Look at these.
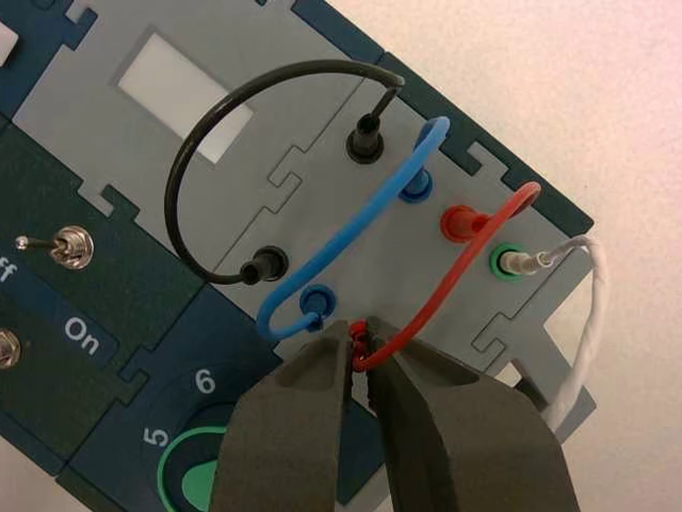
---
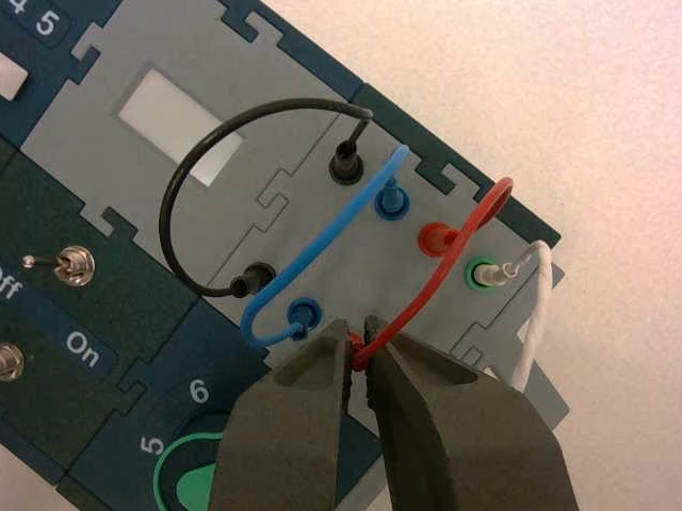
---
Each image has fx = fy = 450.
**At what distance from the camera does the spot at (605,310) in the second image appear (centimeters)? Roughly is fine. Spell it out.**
Twenty-six centimetres

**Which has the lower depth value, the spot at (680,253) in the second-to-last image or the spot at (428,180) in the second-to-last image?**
The spot at (428,180) in the second-to-last image

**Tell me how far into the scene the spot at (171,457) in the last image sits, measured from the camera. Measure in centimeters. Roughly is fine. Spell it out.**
Seventeen centimetres

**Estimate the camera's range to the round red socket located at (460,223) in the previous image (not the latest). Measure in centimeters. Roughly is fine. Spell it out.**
Sixteen centimetres

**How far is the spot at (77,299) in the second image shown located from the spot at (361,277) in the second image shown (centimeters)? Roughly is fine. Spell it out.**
Twelve centimetres

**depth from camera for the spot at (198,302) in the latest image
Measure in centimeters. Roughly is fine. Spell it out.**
Nineteen centimetres

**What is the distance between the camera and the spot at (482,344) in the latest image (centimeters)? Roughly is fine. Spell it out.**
Eighteen centimetres

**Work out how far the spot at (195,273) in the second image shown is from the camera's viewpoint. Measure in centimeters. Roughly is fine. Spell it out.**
Eighteen centimetres

